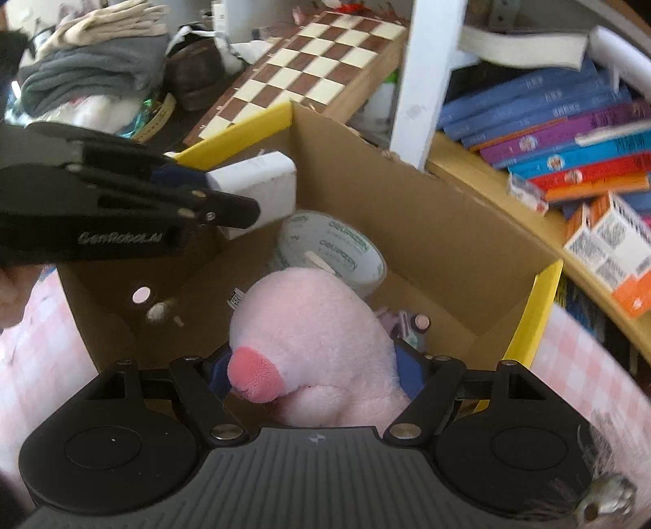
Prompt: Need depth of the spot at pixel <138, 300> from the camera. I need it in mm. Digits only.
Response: 226

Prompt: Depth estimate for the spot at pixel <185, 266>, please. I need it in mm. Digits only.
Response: 255

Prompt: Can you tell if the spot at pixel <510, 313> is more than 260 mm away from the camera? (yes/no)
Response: no

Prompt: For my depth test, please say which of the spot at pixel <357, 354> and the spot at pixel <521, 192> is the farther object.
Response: spot at pixel <521, 192>

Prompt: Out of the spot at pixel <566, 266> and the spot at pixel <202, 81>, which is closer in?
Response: spot at pixel <566, 266>

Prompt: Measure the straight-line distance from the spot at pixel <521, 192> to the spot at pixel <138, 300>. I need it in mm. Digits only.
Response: 404

